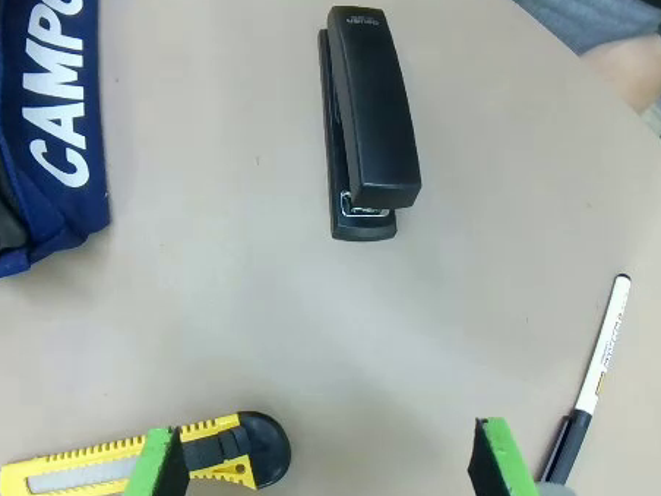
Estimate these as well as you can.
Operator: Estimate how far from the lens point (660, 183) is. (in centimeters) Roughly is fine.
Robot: 32 cm
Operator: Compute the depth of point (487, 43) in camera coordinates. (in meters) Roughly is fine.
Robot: 0.31 m
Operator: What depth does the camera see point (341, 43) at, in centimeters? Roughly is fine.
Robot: 25 cm
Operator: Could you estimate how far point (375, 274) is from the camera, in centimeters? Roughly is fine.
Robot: 26 cm
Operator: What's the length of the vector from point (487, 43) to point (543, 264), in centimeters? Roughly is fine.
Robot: 14 cm
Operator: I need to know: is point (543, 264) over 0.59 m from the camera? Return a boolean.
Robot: false
